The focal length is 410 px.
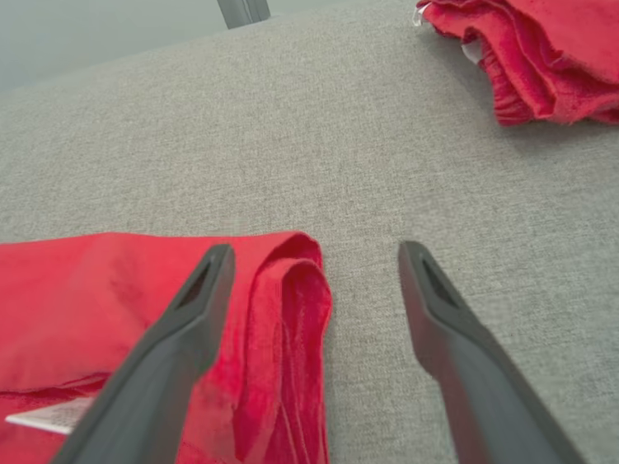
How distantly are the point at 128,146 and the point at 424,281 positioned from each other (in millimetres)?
240

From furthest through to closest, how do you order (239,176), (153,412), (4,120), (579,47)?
(4,120) → (239,176) → (579,47) → (153,412)

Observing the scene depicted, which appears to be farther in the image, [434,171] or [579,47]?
[434,171]

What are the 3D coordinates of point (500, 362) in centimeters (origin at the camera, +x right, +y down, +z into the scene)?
(3.4, 2.3, 7.3)

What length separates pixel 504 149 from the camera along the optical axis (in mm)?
204

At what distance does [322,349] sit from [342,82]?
0.180 metres

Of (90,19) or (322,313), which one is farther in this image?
(90,19)

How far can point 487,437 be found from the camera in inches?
2.48

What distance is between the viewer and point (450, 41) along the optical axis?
0.886 feet

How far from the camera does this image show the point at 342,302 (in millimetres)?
173

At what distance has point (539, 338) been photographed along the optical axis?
0.152 meters

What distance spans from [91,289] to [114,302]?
14mm

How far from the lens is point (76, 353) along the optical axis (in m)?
0.152

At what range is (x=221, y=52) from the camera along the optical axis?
33.5 centimetres

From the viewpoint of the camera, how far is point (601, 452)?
5.12 inches

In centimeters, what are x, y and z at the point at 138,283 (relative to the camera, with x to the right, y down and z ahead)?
(-6.9, 2.1, 16.2)

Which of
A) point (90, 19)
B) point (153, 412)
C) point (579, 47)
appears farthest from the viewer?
point (90, 19)

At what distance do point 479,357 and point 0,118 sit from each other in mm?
431

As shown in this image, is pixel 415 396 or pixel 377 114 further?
pixel 377 114

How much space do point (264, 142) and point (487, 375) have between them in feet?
0.646

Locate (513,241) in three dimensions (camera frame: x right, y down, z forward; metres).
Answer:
(0.087, 0.004, 0.175)

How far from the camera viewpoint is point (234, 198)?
0.218 m

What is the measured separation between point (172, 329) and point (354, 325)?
10.1 cm
